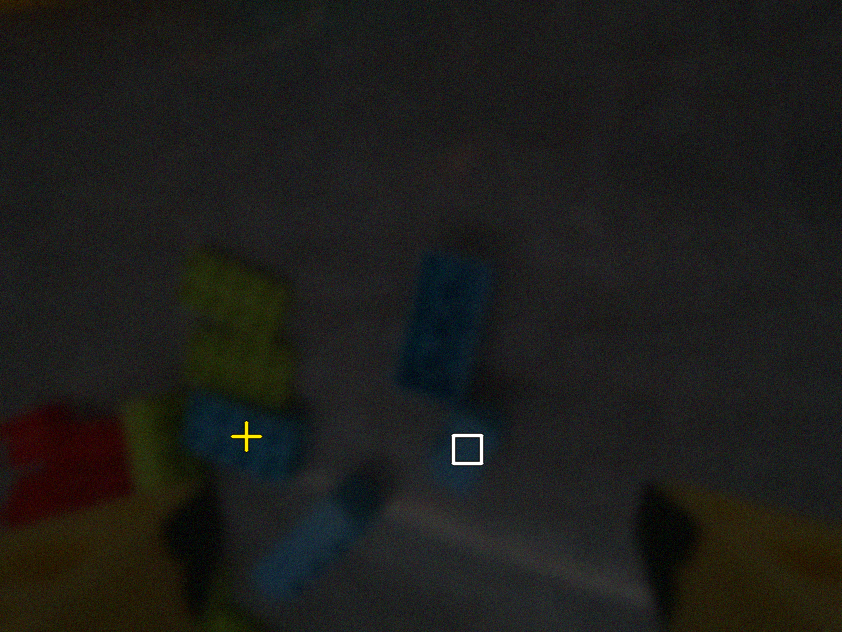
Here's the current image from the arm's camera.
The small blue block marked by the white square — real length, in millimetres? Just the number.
40
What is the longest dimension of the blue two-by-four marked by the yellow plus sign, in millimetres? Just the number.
67
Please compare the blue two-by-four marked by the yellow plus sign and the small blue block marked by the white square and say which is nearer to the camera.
small blue block
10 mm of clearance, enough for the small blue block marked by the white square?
no
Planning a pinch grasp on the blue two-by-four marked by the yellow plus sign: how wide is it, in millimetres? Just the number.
34
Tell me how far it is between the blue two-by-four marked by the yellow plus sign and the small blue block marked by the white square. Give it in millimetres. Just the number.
117
